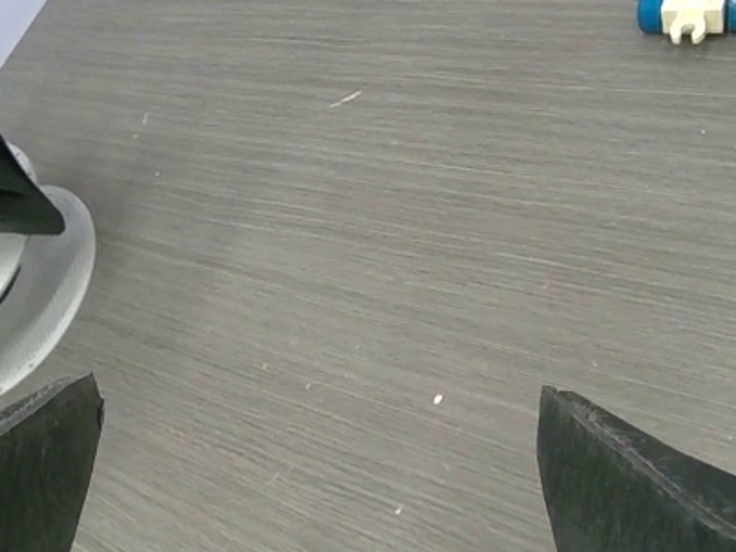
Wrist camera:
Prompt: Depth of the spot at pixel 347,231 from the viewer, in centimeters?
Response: 50.1

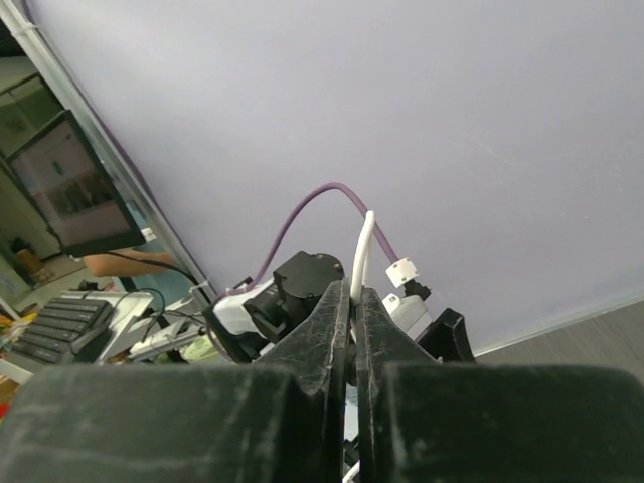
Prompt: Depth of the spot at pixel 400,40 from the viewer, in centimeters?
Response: 66.1

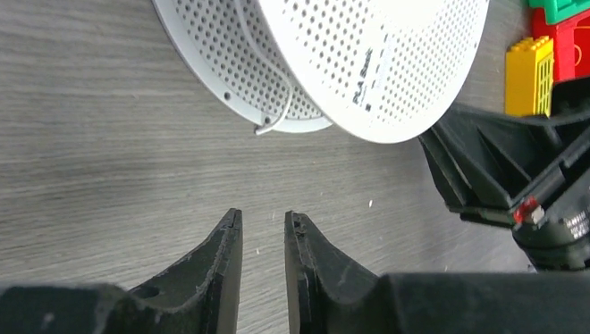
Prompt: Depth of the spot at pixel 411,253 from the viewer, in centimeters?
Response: 36.6

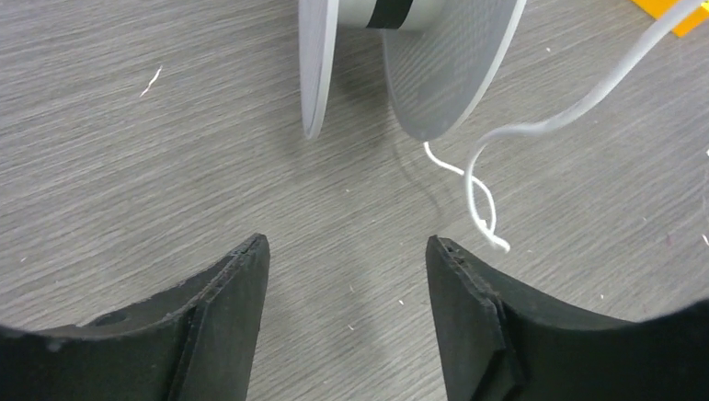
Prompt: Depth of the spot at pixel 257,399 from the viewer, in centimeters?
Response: 21.4

